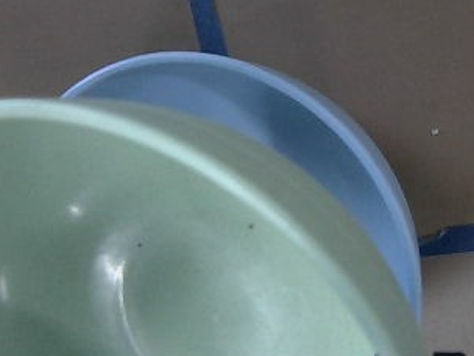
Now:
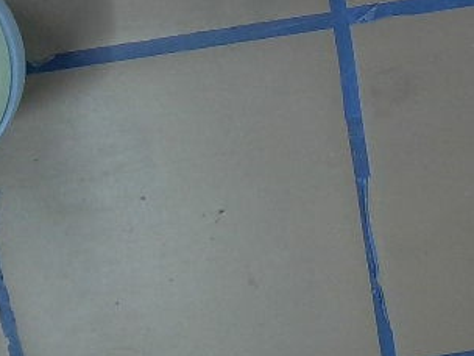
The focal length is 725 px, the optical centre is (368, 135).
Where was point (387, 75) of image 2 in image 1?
out of view
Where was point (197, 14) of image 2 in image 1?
out of view
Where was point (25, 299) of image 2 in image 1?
out of view
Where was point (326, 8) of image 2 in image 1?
out of view
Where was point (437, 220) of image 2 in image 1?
out of view
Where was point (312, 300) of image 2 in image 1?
out of view
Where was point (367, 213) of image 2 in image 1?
out of view
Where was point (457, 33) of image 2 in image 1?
out of view
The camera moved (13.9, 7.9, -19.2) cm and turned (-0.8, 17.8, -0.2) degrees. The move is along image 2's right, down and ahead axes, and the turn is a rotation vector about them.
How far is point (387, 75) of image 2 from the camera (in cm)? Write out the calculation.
Match in image 1: out of view, so can't triangulate
Estimated depth ≈ 45.3 cm
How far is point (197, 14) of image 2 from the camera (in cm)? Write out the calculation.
Match in image 1: out of view, so can't triangulate
Estimated depth ≈ 44.1 cm
